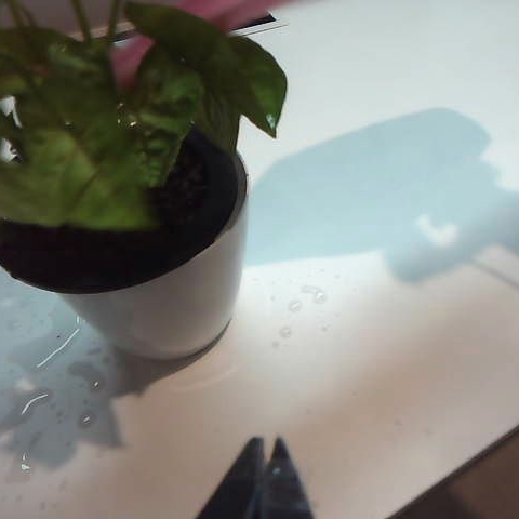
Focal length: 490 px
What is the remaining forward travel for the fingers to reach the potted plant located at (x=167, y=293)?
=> 5.9 inches.
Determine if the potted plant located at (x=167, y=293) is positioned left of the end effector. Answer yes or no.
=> Yes.
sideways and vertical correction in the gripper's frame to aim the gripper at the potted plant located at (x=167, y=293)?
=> Left by 2.8 inches, then down by 2.3 inches.
